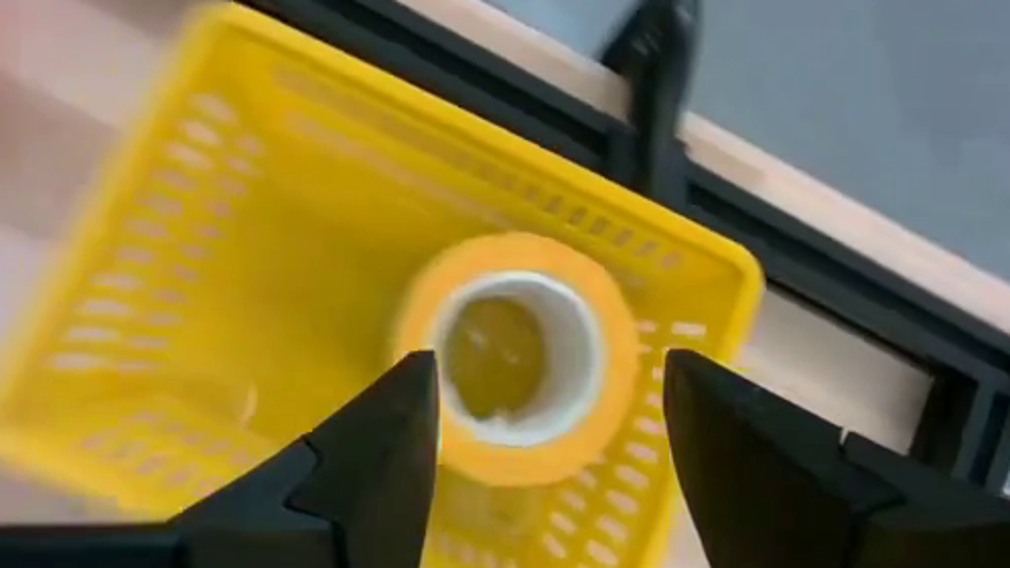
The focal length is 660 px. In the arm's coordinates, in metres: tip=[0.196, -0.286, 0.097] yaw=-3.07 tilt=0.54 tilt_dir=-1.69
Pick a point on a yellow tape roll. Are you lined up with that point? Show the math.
Yellow tape roll: at (512, 358)
Spot straight below the gripper: (501, 387)
Gap right in the image ~ 0.004 m
Gap up in the image ~ 0.010 m
Image right, in the arm's axes = (cos(yaw), sin(yaw)) = (cos(-3.07), sin(-3.07)) = (-0.997, -0.072)
Image up, in the arm's axes = (-sin(yaw), cos(yaw)) = (0.072, -0.997)
Move = gap right * image right + gap up * image up = 0.004 * (-0.997, -0.072) + 0.010 * (0.072, -0.997) = (-0.003, -0.010) m
New position = tip + move = (0.196, -0.286) + (-0.003, -0.010) = (0.193, -0.296) m
Length of the move = sqrt((-0.003)**2 + (-0.010)**2) = 0.010 m
Lined up (within 0.02 m)? 0.010 < 0.02, so yes
